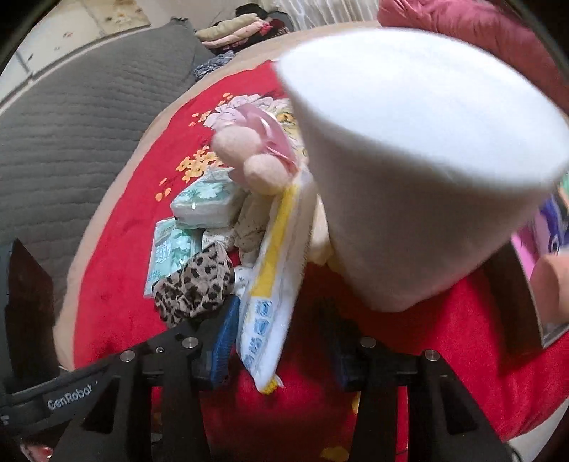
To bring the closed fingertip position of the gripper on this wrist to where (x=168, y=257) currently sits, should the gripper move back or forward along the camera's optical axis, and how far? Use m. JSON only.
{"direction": "forward", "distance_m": 0.028}

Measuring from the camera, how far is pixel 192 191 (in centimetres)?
15.9

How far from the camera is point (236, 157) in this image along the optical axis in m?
0.097

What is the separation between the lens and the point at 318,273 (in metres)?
0.141

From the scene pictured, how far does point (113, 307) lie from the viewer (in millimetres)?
190

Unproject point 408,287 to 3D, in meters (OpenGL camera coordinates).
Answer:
(0.044, -0.015, -0.065)

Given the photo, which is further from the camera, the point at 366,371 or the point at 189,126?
the point at 189,126

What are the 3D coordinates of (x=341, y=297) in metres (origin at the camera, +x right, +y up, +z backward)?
(0.037, -0.033, -0.127)

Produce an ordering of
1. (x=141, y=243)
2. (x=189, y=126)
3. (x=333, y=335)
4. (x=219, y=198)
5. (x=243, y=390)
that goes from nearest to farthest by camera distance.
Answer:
1. (x=333, y=335)
2. (x=243, y=390)
3. (x=219, y=198)
4. (x=141, y=243)
5. (x=189, y=126)

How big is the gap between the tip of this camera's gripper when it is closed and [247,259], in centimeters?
3.8

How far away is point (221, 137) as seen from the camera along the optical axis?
9.3 cm

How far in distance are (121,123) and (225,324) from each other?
870mm

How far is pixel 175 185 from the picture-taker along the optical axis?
0.863ft

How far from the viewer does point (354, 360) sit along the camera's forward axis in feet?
0.226

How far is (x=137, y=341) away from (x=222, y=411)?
0.108m

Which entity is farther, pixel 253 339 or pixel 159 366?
pixel 253 339

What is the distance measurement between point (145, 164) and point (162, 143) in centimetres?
6.9

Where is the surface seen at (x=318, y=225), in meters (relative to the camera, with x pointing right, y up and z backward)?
(0.027, 0.012, -0.154)

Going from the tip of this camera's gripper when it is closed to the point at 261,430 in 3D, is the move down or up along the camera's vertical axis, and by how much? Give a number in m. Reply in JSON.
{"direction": "down", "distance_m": 0.080}

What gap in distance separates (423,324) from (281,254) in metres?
0.091

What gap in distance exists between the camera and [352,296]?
125 millimetres

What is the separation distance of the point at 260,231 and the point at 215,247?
0.037 m

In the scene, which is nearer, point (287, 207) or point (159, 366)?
point (159, 366)

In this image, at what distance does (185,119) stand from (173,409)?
0.556m

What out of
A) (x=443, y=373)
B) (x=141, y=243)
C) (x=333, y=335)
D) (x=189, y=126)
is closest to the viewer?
(x=443, y=373)

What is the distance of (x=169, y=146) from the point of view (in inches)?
14.39

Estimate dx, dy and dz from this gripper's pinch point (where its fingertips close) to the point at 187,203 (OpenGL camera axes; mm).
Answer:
(-72, 66, -23)
